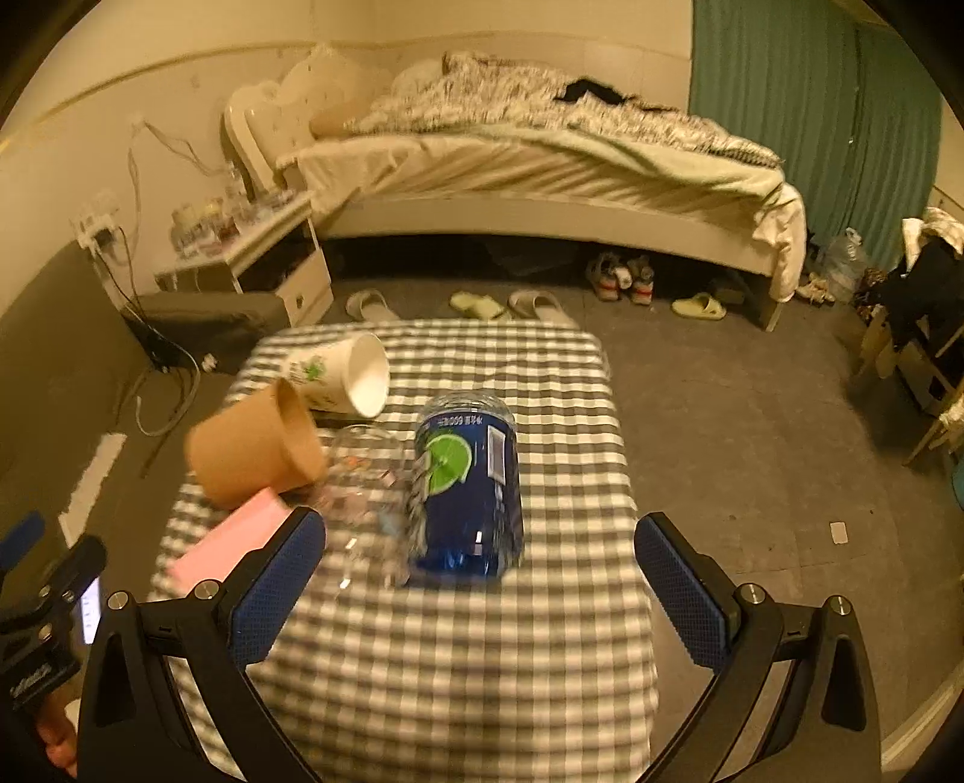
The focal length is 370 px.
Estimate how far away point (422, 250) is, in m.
1.528
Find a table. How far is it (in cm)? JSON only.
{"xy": [458, 675], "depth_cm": 18.4}
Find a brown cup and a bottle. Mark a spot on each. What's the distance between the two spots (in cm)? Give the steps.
Brown cup: pixel (256, 449), depth ≈ 21.6 cm
Bottle: pixel (467, 488), depth ≈ 20.2 cm
Offset in the image plane ≈ 14.4 cm
Depth offset = 21.6 − 20.2 = 1.4 cm
Total distance = √(offset in the image plane² + depth offset²) = √(14.4² + 1.4²) = 14.5 cm
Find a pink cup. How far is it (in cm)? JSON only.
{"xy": [226, 542], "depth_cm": 18.4}
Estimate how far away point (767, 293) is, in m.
1.139
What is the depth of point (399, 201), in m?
1.105
